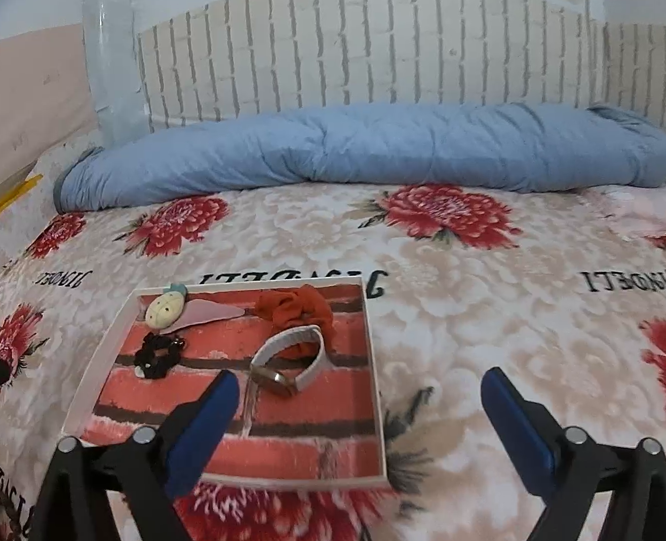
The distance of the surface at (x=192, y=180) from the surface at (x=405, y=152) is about 52.5 centimetres.
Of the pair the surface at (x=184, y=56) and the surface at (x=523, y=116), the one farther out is the surface at (x=184, y=56).
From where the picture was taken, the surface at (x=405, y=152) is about 64.2 centimetres away.
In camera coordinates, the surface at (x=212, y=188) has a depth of 73.0 centimetres.
